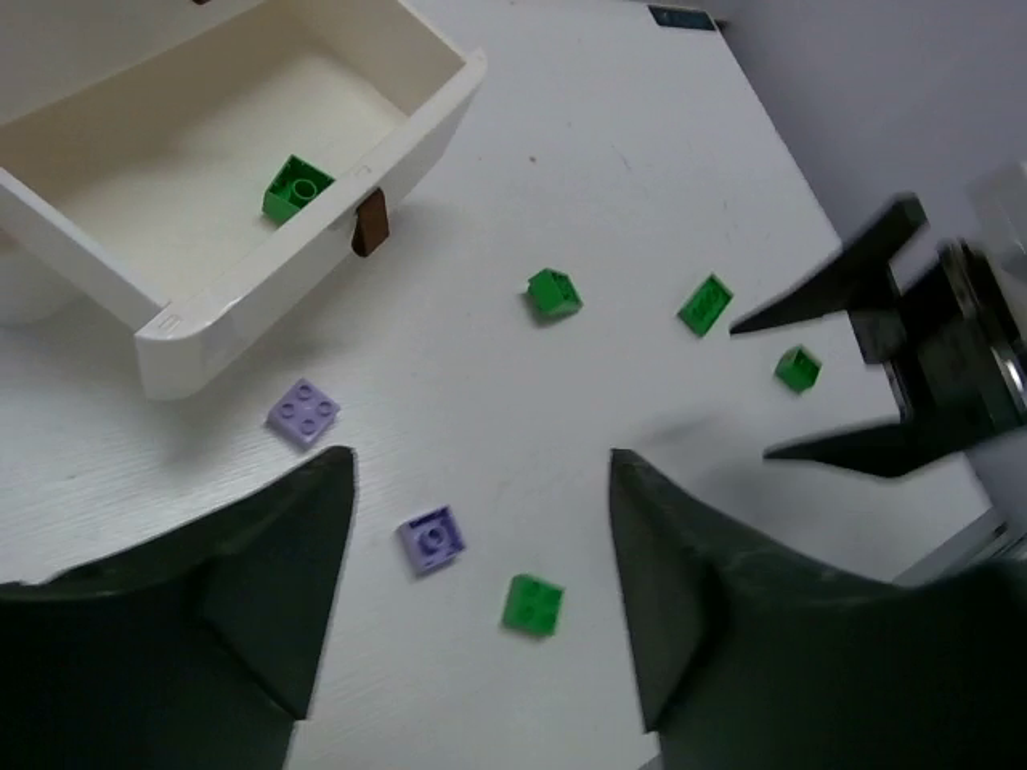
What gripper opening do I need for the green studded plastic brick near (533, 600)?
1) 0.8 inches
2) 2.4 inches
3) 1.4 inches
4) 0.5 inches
3

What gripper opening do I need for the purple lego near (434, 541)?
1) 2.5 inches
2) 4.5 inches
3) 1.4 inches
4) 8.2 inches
3

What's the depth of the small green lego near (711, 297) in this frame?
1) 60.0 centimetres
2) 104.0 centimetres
1

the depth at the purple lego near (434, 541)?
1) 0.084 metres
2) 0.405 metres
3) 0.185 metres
2

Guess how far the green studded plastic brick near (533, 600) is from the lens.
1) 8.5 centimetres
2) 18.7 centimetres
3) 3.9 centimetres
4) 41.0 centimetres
4

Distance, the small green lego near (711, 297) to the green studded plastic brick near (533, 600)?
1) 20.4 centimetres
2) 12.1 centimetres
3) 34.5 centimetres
3

